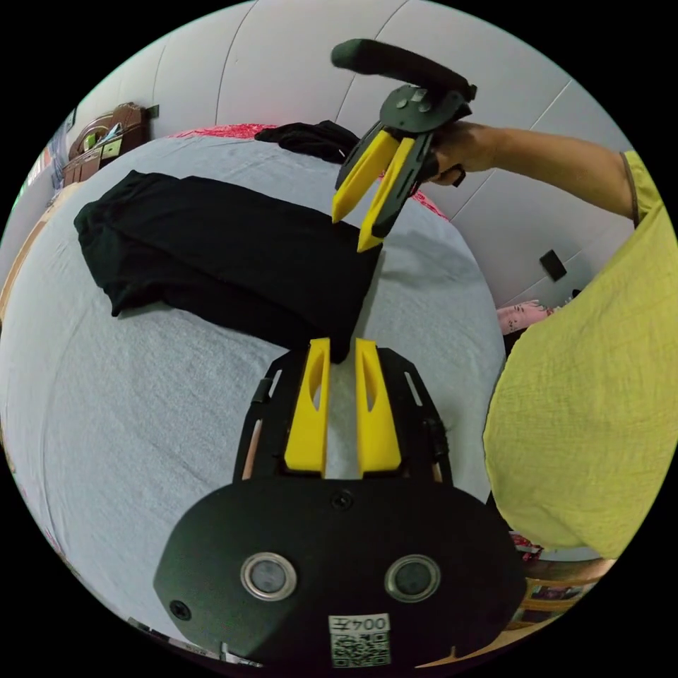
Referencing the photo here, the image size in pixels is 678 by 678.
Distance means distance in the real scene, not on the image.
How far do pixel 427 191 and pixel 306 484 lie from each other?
982 mm

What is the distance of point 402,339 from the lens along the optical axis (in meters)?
0.236

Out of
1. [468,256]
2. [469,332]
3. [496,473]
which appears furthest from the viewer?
[468,256]

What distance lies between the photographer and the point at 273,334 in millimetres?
180

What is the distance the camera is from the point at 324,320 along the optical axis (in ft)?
0.640

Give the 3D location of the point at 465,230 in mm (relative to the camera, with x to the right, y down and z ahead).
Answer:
(542, -506, 688)

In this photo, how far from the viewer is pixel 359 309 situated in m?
0.219

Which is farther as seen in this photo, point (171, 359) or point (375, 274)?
point (375, 274)

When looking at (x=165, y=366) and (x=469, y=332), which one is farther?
(x=469, y=332)

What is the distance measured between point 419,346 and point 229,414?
0.736ft

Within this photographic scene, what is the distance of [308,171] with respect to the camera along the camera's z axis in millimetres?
330

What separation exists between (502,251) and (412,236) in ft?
2.270

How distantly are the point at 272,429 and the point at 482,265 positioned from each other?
106.8 cm

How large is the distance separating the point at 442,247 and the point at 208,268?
42.1cm

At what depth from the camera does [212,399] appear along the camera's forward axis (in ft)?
0.486

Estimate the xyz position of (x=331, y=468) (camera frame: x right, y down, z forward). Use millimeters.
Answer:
(-10, 111, 158)

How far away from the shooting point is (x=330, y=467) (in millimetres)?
158

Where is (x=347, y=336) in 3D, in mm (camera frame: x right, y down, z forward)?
(4, -9, 202)

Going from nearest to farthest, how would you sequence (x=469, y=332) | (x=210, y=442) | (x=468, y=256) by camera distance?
(x=210, y=442), (x=469, y=332), (x=468, y=256)

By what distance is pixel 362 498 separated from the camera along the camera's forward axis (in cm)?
4.6

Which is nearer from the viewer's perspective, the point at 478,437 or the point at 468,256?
the point at 478,437

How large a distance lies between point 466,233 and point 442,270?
630mm

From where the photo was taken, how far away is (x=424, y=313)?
0.870 ft
